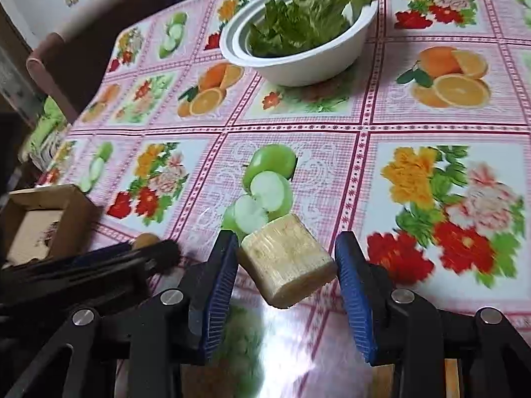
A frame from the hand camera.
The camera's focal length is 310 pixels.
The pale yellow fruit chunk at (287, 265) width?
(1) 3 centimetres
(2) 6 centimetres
1
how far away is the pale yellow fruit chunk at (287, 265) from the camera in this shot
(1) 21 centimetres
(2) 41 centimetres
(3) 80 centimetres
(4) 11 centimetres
4
